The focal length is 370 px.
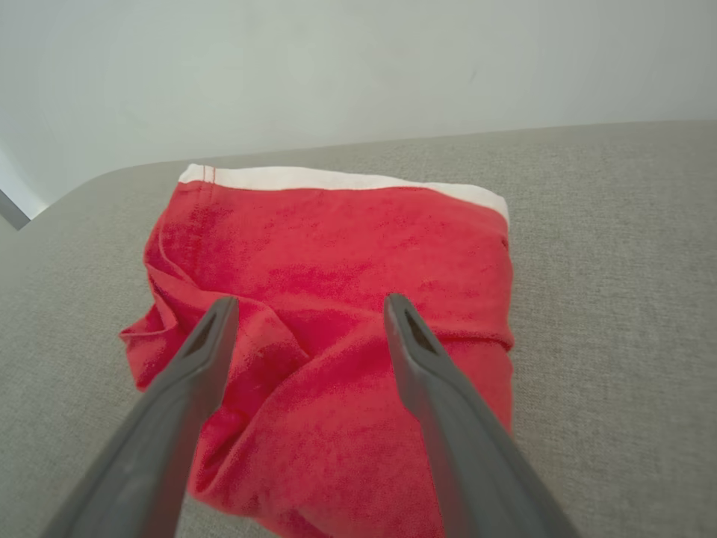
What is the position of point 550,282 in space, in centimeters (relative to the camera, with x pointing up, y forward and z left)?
(-0.7, 19.3, -9.6)

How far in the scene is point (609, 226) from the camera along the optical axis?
21.5cm

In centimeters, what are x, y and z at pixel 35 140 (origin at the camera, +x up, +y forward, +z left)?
(29.1, 76.2, 71.8)

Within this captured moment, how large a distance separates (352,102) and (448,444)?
526 mm

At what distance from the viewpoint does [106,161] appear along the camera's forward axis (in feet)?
2.425

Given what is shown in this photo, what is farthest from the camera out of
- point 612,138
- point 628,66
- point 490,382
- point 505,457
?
point 628,66

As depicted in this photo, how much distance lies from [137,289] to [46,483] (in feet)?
0.439

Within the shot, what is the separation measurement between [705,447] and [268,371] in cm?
15.7

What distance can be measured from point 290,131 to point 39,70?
0.512m

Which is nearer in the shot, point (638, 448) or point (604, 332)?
point (638, 448)

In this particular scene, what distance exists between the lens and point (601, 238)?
0.209 m

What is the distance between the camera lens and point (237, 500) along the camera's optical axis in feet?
0.391

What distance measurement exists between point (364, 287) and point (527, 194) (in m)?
0.153

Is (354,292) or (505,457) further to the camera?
(354,292)

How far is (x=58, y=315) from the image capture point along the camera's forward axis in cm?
25.9

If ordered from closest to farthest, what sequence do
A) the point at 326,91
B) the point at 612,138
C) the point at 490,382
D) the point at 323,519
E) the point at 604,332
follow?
the point at 323,519, the point at 490,382, the point at 604,332, the point at 612,138, the point at 326,91

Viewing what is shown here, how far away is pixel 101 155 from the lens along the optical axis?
2.400ft

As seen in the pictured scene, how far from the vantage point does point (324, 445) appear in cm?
12.0

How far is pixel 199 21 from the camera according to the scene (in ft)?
1.659

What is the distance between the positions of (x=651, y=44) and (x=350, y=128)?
1.123ft

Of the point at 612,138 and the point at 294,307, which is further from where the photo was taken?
the point at 612,138

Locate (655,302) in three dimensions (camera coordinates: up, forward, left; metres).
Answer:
(-0.015, 0.172, -0.133)

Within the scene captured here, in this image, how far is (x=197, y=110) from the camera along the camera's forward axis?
0.599m
